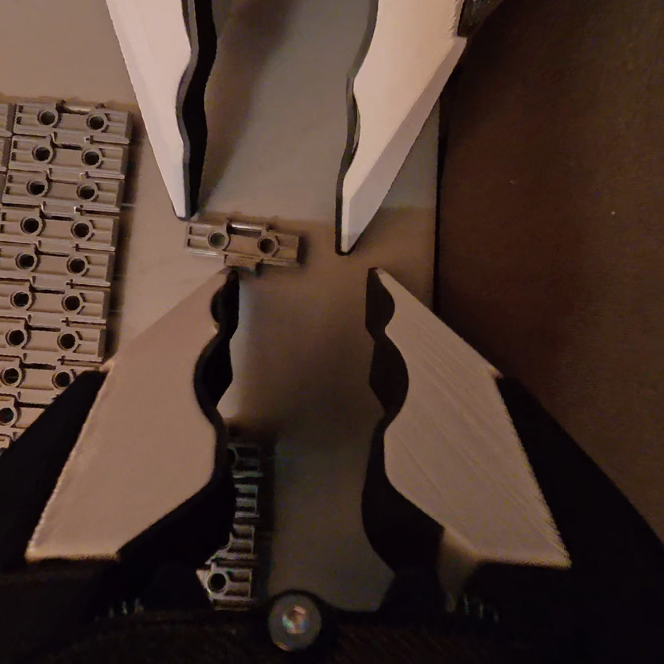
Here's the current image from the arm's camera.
The camera depth at point [478, 267] is 16 cm.
The photo places point [142, 67] at a depth of 11 cm.
The camera sees point [124, 435] at a depth of 8 cm.
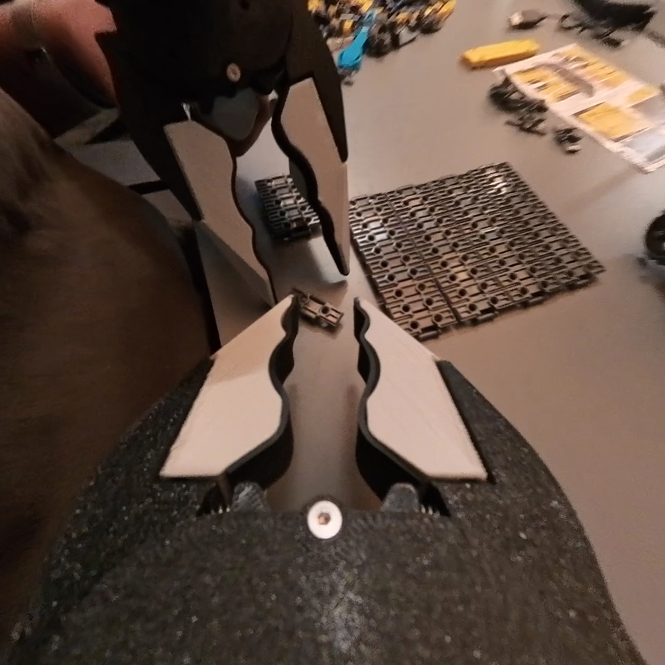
The camera depth at point [84, 141] is 37 cm.
The photo places point [61, 163] at a depth of 19 cm.
The camera sees point [105, 137] at a depth of 38 cm.
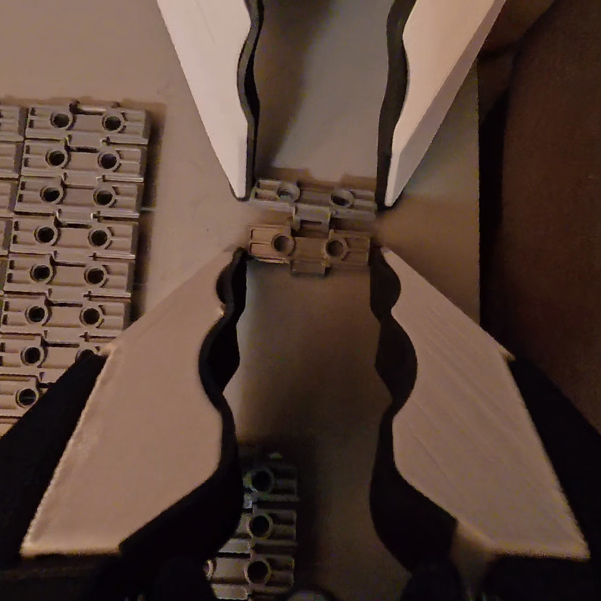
The camera depth at point [231, 94] is 12 cm.
The photo places point [415, 340] at a depth of 10 cm.
The camera sees point [560, 418] at a depth of 8 cm.
